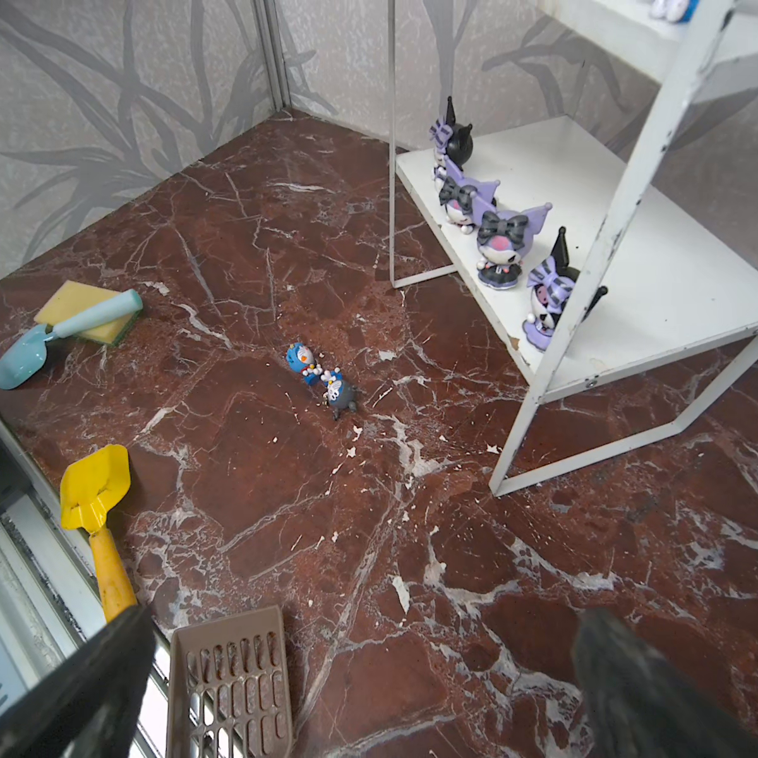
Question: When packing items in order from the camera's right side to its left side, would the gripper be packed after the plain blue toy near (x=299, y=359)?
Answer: no

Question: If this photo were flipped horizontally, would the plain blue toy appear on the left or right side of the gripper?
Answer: right

